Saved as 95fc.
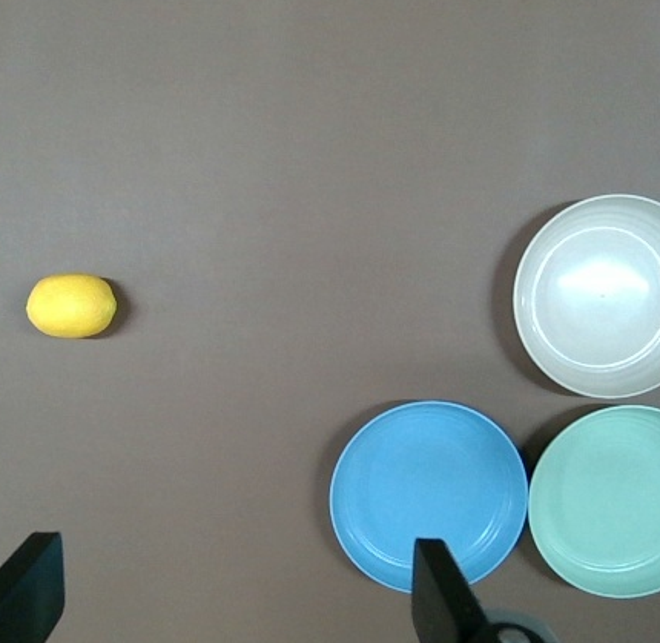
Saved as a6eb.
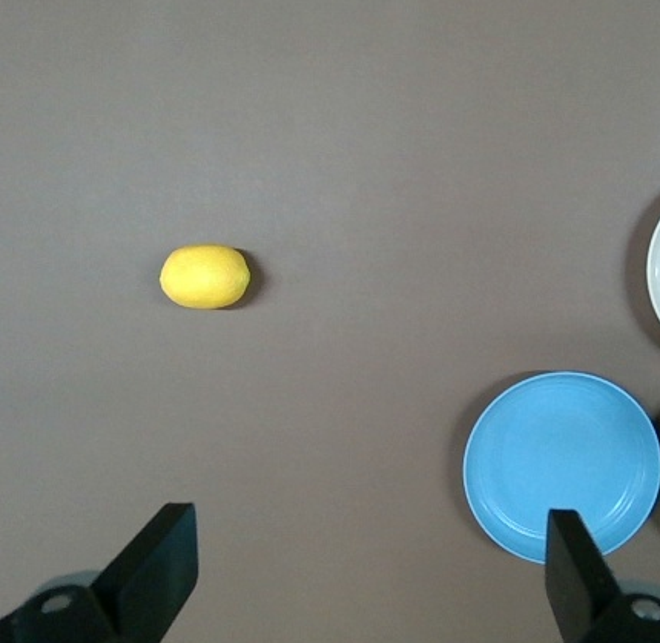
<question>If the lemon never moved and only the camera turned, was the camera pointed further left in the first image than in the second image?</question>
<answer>no</answer>
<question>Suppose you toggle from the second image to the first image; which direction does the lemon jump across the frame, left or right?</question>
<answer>left</answer>
